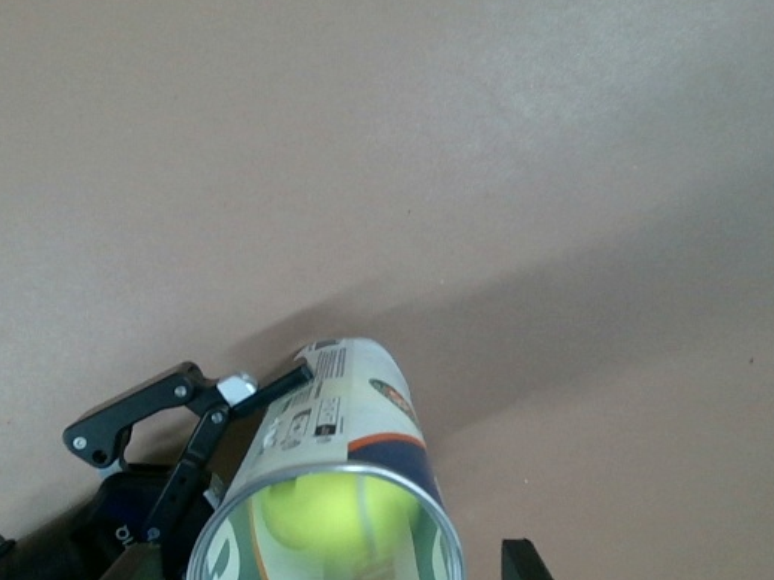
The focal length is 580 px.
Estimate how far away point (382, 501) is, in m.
0.233
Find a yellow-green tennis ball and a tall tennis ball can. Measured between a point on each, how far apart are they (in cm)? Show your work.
Yellow-green tennis ball: pixel (334, 516), depth ≈ 23.3 cm
Tall tennis ball can: pixel (325, 568), depth ≈ 22.3 cm
Difference across the image ≈ 1.7 cm
Depth difference = 23.3 − 22.3 = 1.0 cm
Distance = √(difference across the image² + depth difference²) = √(1.7² + 1.0²) = 2.0 cm
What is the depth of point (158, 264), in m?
0.335
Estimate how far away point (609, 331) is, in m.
0.347
